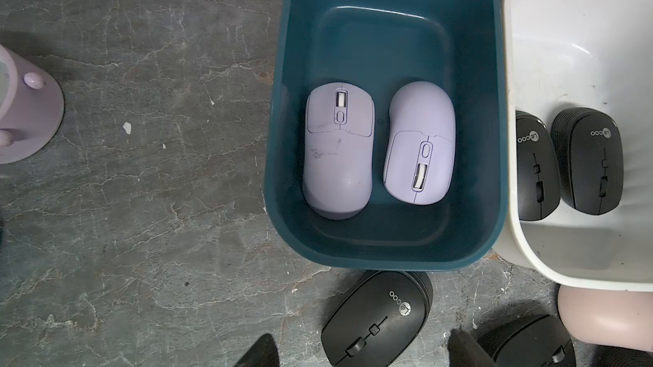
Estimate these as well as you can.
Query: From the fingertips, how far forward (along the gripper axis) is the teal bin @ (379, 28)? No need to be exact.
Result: 0.25 m.
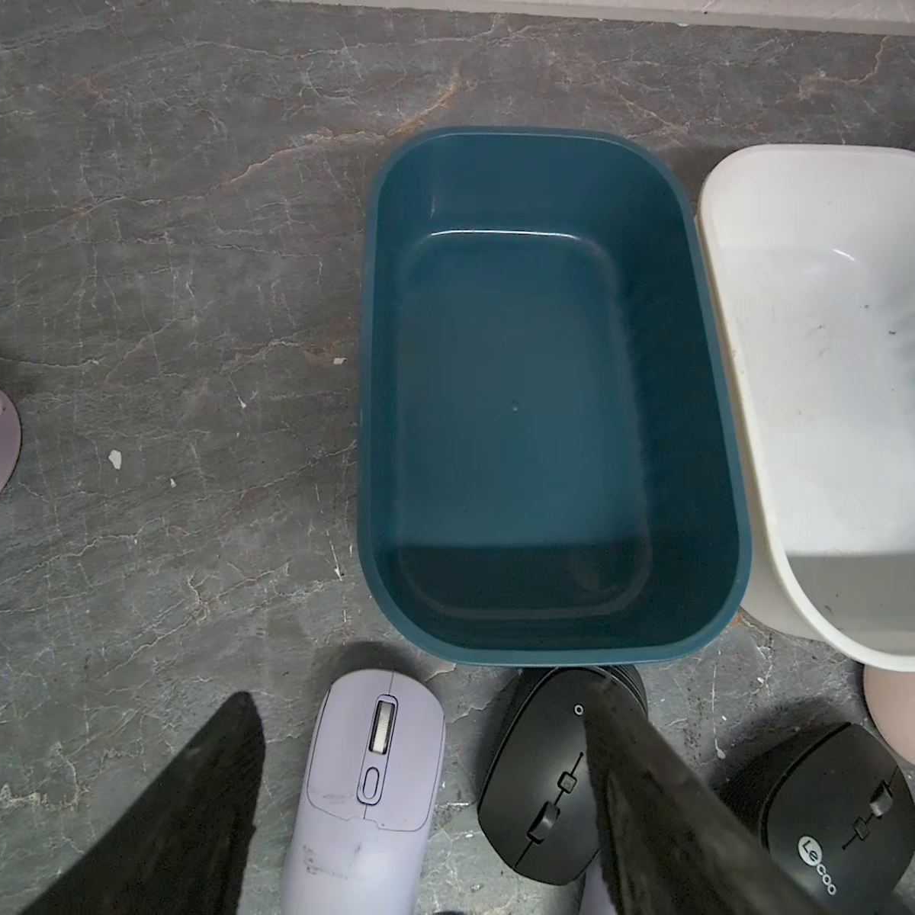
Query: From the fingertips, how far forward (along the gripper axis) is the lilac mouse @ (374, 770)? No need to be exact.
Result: 0.07 m.
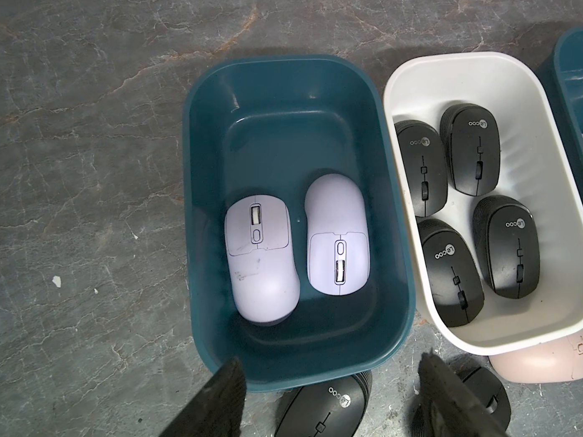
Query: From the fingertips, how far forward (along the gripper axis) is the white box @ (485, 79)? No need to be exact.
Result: 0.26 m.
